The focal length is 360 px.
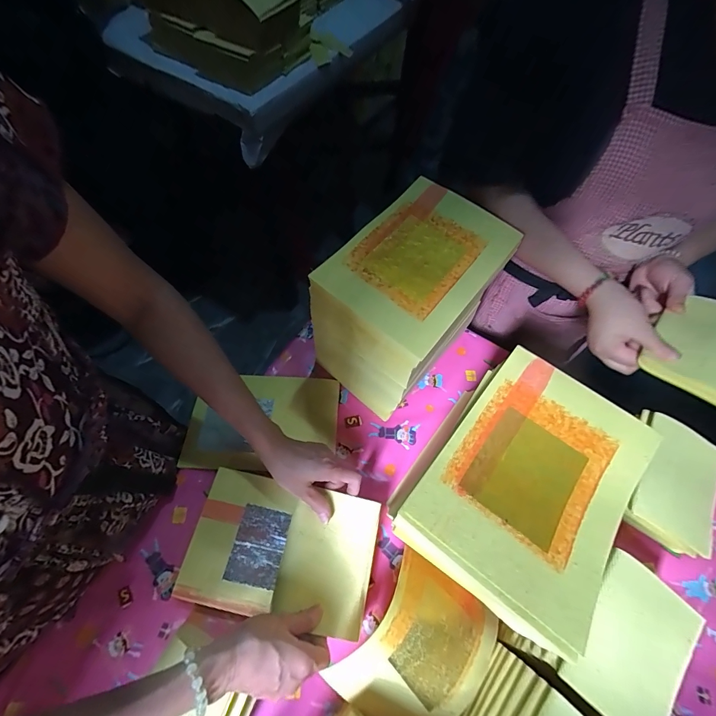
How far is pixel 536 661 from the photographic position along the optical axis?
0.40m

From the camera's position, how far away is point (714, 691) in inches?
17.57

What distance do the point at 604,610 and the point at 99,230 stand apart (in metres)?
0.64

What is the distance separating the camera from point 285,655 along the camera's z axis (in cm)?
35.2

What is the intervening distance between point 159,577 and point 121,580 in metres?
0.05

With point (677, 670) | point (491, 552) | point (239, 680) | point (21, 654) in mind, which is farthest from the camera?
point (21, 654)

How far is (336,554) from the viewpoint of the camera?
1.504 feet

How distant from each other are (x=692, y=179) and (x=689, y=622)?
0.50m

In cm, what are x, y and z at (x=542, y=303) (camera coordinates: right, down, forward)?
(31.5, -9.3, 62.0)

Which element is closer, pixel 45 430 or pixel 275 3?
pixel 45 430

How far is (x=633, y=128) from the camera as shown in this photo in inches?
15.17

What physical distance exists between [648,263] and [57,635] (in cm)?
91.9

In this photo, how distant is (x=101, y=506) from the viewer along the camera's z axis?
0.39m

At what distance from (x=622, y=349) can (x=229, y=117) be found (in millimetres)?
963

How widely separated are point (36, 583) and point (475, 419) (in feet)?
1.48

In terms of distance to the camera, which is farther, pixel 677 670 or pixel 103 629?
pixel 103 629

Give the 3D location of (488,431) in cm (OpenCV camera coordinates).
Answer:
(13.5, 7.5, 37.4)

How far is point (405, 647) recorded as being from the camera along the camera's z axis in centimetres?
38.1

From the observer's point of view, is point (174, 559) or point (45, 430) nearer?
point (45, 430)

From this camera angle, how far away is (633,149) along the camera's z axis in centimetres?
40.1

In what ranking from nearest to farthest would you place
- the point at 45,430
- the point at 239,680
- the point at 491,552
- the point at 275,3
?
1. the point at 45,430
2. the point at 491,552
3. the point at 239,680
4. the point at 275,3

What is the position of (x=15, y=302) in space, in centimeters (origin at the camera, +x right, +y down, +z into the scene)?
(-22.6, -3.6, 23.9)

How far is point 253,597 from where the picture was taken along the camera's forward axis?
44.7 centimetres
